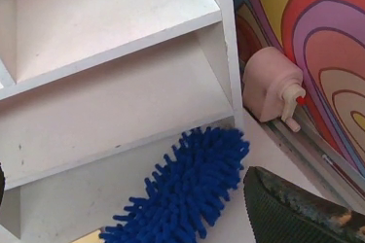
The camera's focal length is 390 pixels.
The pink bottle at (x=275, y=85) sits 393 millimetres from the gripper's fingertips.
